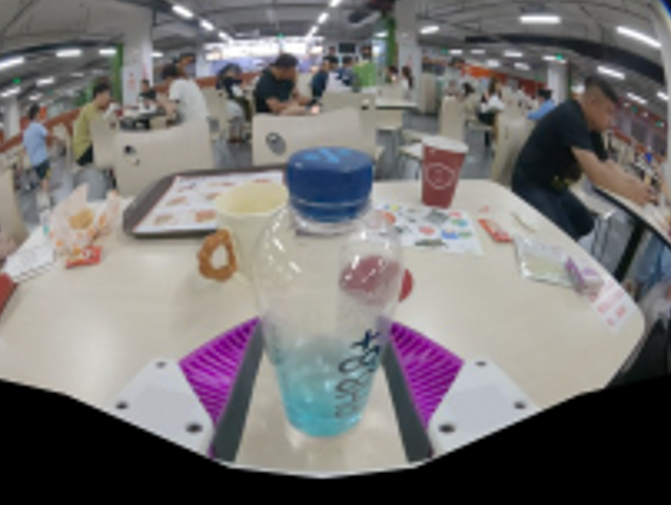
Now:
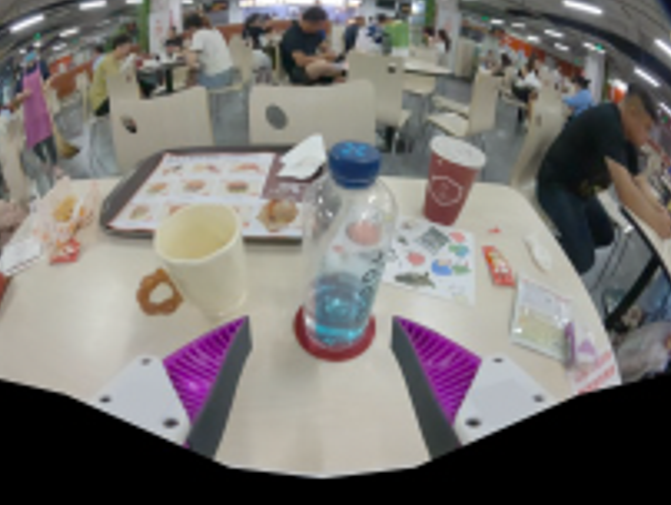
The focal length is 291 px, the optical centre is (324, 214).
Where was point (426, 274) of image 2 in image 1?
[439, 239]
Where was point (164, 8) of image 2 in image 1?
[137, 60]
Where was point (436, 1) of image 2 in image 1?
[397, 39]
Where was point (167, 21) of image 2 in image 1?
[140, 74]
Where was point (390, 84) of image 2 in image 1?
[365, 120]
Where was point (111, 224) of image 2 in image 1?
[134, 230]
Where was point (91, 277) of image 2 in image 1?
[118, 274]
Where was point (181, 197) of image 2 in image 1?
[203, 205]
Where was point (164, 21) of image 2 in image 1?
[137, 74]
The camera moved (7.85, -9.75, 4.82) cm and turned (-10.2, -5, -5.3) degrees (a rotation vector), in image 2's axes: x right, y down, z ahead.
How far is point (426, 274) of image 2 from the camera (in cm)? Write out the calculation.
Same point in image 1: (439, 239)
Lens distortion: too large to triangulate
Depth ≈ 36.8 cm
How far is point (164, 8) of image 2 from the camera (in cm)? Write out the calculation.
Same point in image 1: (137, 60)
Lens distortion: too large to triangulate
Depth ≈ 446.4 cm
